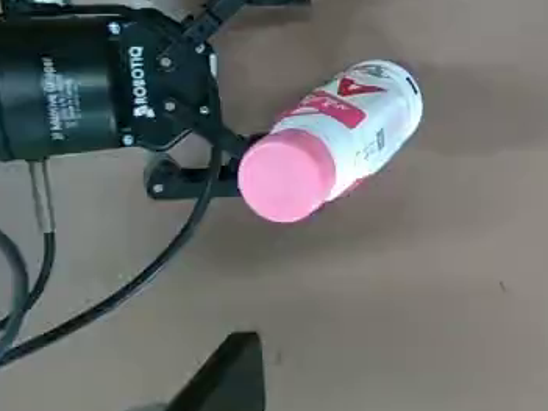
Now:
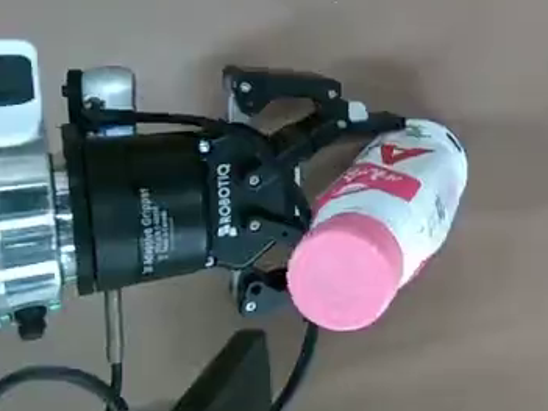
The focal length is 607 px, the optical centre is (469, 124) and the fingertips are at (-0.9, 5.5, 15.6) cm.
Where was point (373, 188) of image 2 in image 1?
[323, 113]
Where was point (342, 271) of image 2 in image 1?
[283, 175]
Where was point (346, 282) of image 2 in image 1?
[285, 185]
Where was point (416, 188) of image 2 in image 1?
[360, 118]
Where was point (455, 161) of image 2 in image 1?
[408, 101]
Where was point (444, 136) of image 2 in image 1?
[403, 79]
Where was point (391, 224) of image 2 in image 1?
[331, 144]
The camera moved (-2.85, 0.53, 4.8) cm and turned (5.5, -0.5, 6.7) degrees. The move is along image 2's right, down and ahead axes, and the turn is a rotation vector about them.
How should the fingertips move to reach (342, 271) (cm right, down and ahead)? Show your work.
Match in image 1: (283, 175)
Lens distortion: small
Without the rotation = (283, 175) rotated by (-5.5, 0.5, -6.7) degrees = (297, 255)
Shift in x = 297 - 342 = -45 px
Pixels from centre = 297 - 469 = -172 px
Depth = (focal length * move right - pixels from centre * move ahead) / shift = (607 * (-2.85) - (-172) * 4.8) / (-45) = (-1729.95 - (-825.6)) / (-45) = -904.35 / (-45) = 20.1 cm
Right of the camera = (x - centre x) * depth / focal length = (342 - 469) * 20.1 / 607 = -4.2 cm
Down from the camera = (y - centre y) * depth / focal length = (271 - 124) * 20.1 / 607 = 4.9 cm
Offset = (right, down, depth) - fingertips = (-4.2, 4.9, 20.1) - (-0.9, 5.5, 15.6) = (-3.3, -0.6, 4.5) cm
Is that point where the fingertips would close? no
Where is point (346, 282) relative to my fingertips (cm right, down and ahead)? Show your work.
Match in image 1: (285, 185)
Lens distortion: small
Without the rotation = (285, 185) rotated by (-5.5, 0.5, -6.7) degrees = (300, 265)
Shift in x = 300 - 346 = -46 px
Pixels from centre = 300 - 469 = -169 px
Depth = (focal length * move right - pixels from centre * move ahead) / shift = (607 * (-2.85) - (-169) * 4.8) / (-46) = (-1729.95 - (-811.2)) / (-46) = -918.75 / (-46) = 20.0 cm
Right of the camera = (x - centre x) * depth / focal length = (346 - 469) * 20.0 / 607 = -4.1 cm
Down from the camera = (y - centre y) * depth / focal length = (282 - 124) * 20.0 / 607 = 5.2 cm
Offset = (right, down, depth) - fingertips = (-4.1, 5.2, 20.0) - (-0.9, 5.5, 15.6) = (-3.2, -0.3, 4.4) cm
Is that point where the fingertips would close? no
